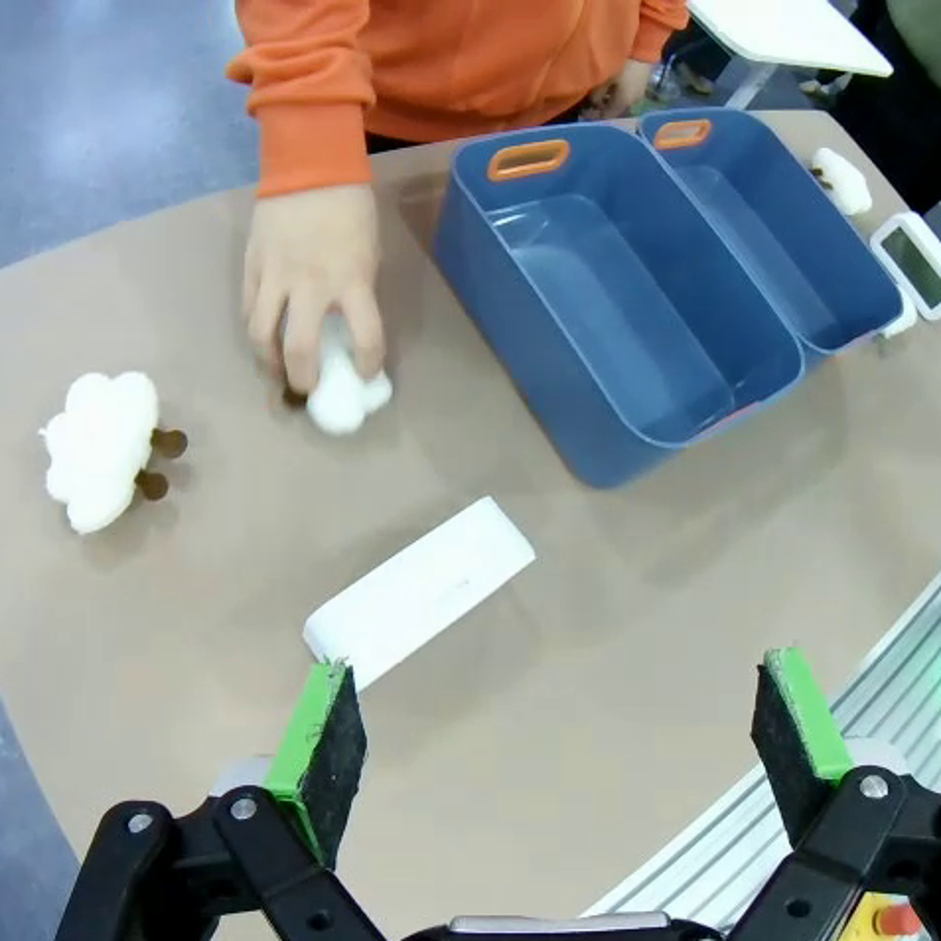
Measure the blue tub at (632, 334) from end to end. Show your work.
Actual size ≈ 29.5 cm
Opposite edges: (508, 134), (703, 435)
Apparent size = sqrt((703 - 508)^2 + (435 - 134)^2) = 359 px
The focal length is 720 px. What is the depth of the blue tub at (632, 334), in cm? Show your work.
Depth = focal length * actual size / apparent size = 720 * 29.5 / 359 = 59.2 cm
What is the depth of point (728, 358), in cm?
60.9
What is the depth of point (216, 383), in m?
0.45
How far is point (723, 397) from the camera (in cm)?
61.6
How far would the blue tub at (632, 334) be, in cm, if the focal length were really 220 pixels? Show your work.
Depth = focal length * actual size / apparent size = 220 * 29.5 / 359 = 18.1 cm
